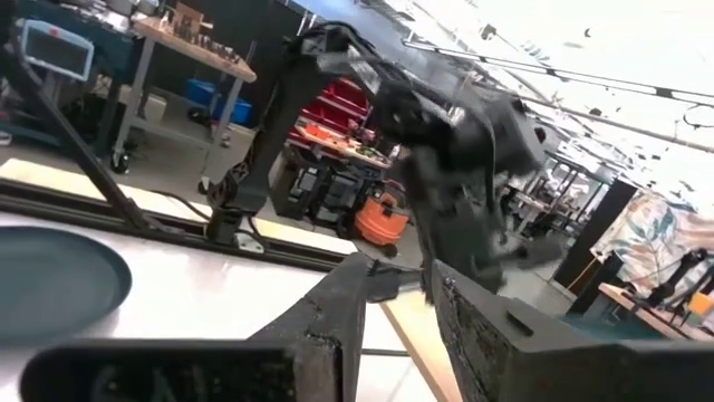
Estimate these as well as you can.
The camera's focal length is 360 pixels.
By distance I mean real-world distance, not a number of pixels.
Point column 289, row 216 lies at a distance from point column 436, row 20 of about 351.9 cm.
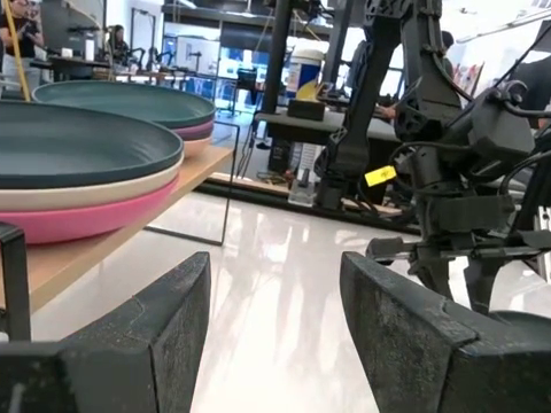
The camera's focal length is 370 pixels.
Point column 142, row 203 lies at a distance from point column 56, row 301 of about 25.3 cm.
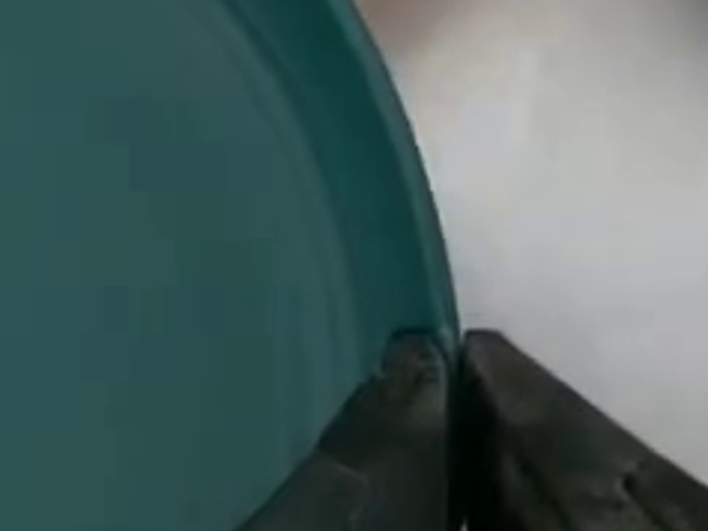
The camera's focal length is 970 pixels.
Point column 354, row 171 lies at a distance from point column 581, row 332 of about 12.5 cm.
